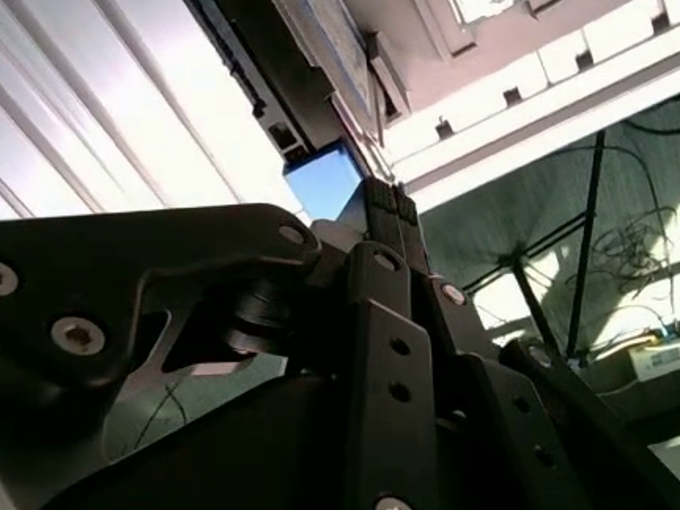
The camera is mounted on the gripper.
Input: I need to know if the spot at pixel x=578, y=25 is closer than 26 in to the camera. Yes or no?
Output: yes
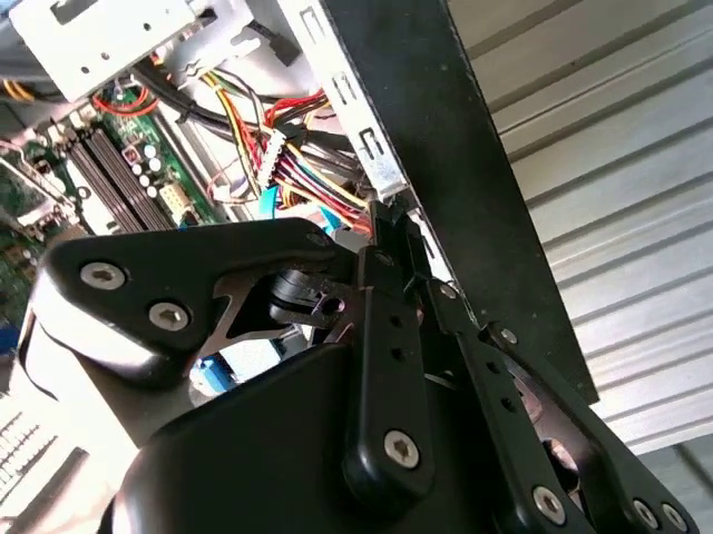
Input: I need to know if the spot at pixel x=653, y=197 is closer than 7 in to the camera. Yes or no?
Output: no
